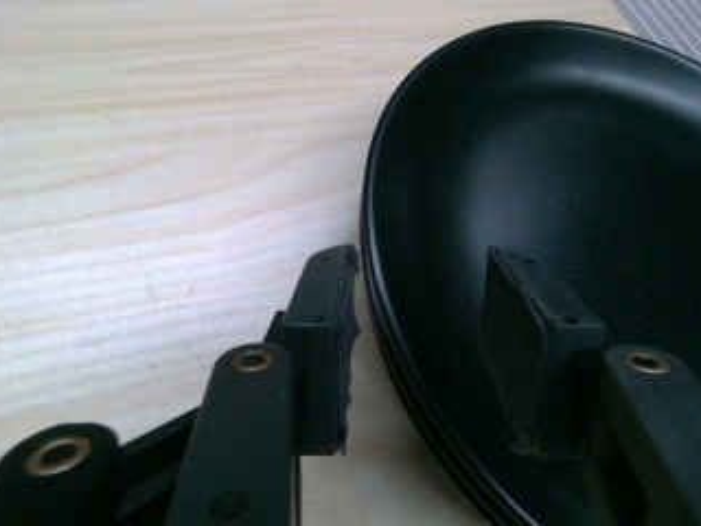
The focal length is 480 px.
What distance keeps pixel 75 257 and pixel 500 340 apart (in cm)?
14.4

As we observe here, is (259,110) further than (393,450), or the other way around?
(259,110)

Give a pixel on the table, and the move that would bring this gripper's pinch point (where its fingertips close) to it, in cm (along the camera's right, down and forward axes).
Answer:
(112, 165), offset (-10.7, -4.3, 7.3)

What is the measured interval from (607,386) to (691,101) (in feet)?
0.66

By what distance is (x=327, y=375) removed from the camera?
0.08 metres

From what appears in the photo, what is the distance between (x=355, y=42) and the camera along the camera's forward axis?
240mm

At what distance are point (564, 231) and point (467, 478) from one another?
4.92 inches

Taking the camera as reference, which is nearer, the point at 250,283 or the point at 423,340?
the point at 423,340

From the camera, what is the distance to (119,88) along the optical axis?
0.20 meters

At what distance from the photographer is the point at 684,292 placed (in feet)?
0.60

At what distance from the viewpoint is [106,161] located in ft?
0.60

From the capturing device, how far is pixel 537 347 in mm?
76

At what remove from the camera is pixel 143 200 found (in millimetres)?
180

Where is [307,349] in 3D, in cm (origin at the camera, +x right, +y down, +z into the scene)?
(-0.7, 1.4, 7.8)

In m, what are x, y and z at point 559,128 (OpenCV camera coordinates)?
(0.091, -0.059, 0.201)

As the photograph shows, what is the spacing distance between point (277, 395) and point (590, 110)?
20.1 cm

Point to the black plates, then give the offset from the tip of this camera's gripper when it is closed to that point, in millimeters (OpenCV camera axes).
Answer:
[627,187], offset (104, -40, 88)

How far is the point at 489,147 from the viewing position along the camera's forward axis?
19.0cm
